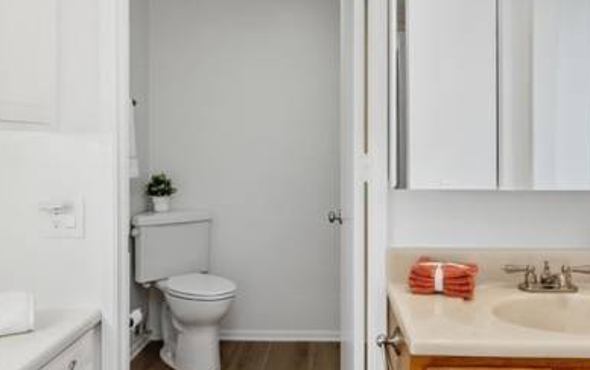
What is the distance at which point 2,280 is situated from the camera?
1.70 m

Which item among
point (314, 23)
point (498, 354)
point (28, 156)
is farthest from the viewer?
point (314, 23)

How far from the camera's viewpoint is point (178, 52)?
368 cm

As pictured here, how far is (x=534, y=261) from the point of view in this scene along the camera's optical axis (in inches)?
75.0

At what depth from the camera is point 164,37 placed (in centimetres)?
367

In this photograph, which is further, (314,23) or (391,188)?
(314,23)

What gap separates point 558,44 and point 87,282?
5.27 ft

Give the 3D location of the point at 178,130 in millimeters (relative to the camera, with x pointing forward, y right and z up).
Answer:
(3740, -796, 373)

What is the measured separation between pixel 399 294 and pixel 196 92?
7.87ft

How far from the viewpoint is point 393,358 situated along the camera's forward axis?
174 centimetres

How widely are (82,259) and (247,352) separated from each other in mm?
2137

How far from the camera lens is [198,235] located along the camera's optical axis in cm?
359

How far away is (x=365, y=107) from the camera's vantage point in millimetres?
2027

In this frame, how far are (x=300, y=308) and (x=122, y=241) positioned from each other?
2260 mm

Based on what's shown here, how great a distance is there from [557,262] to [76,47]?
5.42ft

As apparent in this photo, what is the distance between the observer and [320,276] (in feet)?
12.7

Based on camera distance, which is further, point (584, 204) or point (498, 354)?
point (584, 204)

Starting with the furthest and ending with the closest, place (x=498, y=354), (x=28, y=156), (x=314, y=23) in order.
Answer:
1. (x=314, y=23)
2. (x=28, y=156)
3. (x=498, y=354)

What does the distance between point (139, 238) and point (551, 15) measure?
7.82 feet

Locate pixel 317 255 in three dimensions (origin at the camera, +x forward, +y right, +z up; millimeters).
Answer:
(3859, 125, -456)

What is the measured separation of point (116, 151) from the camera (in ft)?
5.66

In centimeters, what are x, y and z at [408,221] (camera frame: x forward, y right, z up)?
(187, 35, -11)

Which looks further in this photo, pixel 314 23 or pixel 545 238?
pixel 314 23
